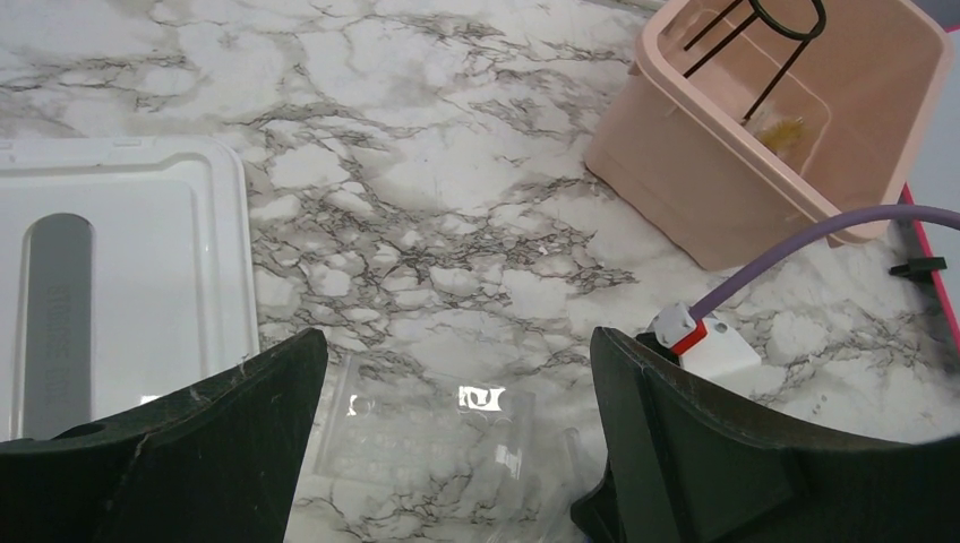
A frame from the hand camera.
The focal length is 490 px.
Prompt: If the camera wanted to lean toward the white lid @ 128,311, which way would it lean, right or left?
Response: Left.

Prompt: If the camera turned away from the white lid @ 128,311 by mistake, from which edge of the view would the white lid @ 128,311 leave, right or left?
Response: Left.

